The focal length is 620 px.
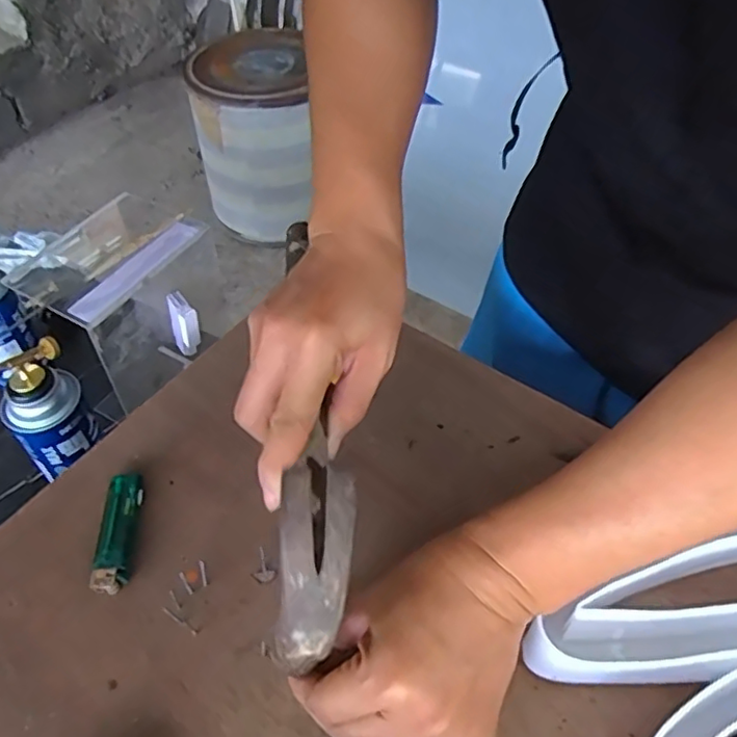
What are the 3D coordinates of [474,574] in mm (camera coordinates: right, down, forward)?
(52, 103, 319)

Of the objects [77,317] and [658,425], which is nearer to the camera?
[658,425]

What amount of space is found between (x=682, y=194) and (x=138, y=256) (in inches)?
16.87

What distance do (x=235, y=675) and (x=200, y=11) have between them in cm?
253.7

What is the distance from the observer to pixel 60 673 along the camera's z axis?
0.360 metres

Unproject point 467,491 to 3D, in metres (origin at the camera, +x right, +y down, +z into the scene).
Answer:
(0.069, 0.087, 0.453)

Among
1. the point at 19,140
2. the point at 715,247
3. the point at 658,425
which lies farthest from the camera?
the point at 19,140

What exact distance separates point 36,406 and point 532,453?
40.2cm

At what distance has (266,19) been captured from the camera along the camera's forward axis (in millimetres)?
1953

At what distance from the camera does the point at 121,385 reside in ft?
1.824

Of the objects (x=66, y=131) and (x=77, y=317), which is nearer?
(x=77, y=317)

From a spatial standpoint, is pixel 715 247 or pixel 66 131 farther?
pixel 66 131

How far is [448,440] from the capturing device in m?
0.476

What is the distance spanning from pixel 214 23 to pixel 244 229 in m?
1.108

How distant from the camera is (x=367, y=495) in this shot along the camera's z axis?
0.444 m

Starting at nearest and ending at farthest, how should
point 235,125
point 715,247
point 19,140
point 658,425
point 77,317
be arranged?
point 658,425, point 715,247, point 77,317, point 235,125, point 19,140

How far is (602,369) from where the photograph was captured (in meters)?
0.582

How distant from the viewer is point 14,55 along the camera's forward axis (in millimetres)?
1950

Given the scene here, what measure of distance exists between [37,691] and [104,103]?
240.0 cm

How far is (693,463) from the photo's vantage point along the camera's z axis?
0.969ft

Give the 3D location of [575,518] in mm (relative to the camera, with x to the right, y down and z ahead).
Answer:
(99, 72, 311)

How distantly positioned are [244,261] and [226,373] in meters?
1.294

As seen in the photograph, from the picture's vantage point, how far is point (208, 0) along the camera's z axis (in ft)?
7.447
